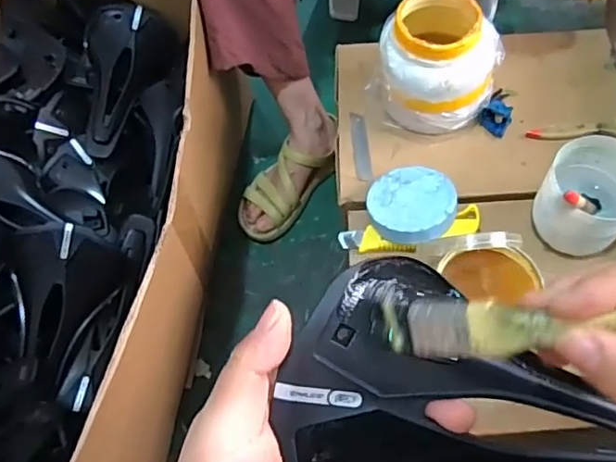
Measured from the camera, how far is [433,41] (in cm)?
62.5

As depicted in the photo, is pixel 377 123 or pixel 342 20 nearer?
pixel 377 123

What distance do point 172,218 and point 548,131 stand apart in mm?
429

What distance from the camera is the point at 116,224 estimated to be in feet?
2.56

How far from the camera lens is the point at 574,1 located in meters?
1.03

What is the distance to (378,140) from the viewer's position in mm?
667

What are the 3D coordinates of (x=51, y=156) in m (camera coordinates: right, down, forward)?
(-0.339, -0.102, 0.795)

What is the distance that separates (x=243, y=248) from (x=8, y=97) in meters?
0.37

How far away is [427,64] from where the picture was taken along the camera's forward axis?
1.889ft

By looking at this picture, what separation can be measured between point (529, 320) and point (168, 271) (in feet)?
1.44

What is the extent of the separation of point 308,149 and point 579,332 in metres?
0.68

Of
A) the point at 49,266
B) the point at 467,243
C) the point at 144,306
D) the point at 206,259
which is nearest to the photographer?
the point at 467,243

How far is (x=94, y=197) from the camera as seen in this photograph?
2.544ft

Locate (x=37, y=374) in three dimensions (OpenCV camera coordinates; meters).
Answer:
(-0.301, 0.160, 0.684)

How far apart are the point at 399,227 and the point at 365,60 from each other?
0.923ft

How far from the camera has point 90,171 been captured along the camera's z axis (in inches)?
32.09

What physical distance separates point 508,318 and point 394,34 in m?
0.45

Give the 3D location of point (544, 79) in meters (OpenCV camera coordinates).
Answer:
(0.296, -0.191, 0.668)

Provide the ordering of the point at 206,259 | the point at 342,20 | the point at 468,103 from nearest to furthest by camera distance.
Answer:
the point at 468,103 → the point at 206,259 → the point at 342,20

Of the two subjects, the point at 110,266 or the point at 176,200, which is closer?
the point at 176,200

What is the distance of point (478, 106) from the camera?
0.63 m

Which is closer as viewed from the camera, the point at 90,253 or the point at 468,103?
the point at 468,103

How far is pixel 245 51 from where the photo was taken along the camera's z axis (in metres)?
0.72
